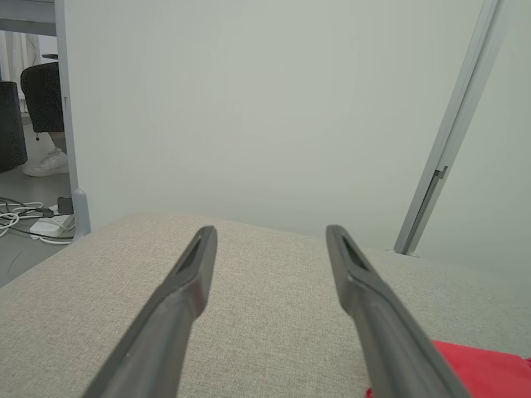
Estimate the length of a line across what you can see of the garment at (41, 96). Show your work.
Physical size ≈ 32.2 cm
Endpoints: (38, 65), (45, 132)
Apparent size = sqrt((45 - 38)^2 + (132 - 65)^2) = 67 px
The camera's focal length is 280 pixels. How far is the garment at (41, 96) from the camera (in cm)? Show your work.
Depth = focal length * physical size / apparent size = 280 * 32.2 / 67 = 134.6 cm
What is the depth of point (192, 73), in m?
0.653
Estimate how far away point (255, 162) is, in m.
0.727
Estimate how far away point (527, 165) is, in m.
0.670
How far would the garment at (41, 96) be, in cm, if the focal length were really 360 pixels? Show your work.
Depth = focal length * physical size / apparent size = 360 * 32.2 / 67 = 173.0 cm
